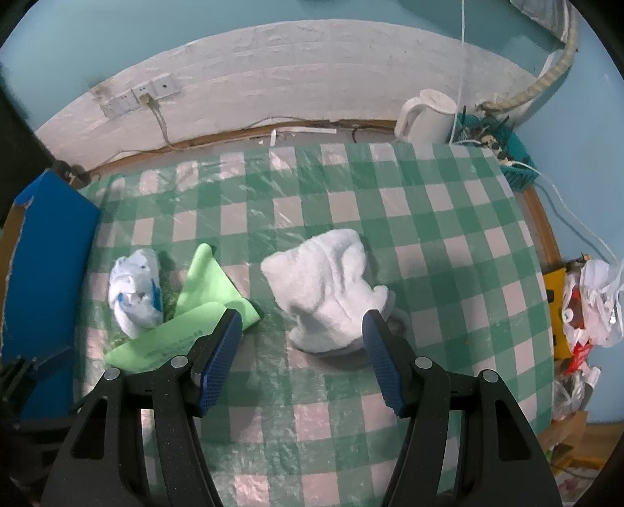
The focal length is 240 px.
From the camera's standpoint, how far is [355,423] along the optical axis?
0.175m

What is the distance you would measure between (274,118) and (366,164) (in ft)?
2.094

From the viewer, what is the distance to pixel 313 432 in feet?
0.563

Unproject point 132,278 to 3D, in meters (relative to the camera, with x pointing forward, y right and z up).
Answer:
(0.181, -0.165, -0.024)

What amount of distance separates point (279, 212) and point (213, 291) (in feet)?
0.347

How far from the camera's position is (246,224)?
0.820ft

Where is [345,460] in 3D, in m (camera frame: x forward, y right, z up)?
(0.155, 0.032, -0.181)

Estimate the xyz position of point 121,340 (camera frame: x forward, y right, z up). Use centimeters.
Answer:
(19.0, -20.4, -9.4)

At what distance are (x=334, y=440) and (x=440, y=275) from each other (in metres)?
0.190

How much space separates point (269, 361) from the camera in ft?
0.666

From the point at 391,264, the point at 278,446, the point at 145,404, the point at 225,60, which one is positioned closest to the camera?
the point at 145,404

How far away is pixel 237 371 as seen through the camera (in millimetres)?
198

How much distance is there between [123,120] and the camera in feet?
1.987

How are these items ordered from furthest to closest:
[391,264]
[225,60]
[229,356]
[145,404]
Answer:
1. [225,60]
2. [391,264]
3. [229,356]
4. [145,404]

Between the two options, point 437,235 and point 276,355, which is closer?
point 276,355

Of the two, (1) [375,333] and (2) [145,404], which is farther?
(1) [375,333]

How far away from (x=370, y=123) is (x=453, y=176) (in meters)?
0.638

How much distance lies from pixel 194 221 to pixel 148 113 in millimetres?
746

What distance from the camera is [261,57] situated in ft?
1.713

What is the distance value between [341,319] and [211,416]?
0.508ft

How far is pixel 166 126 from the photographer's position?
69.6cm

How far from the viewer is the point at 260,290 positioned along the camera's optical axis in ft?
0.753

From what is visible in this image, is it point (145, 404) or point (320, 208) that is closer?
point (145, 404)
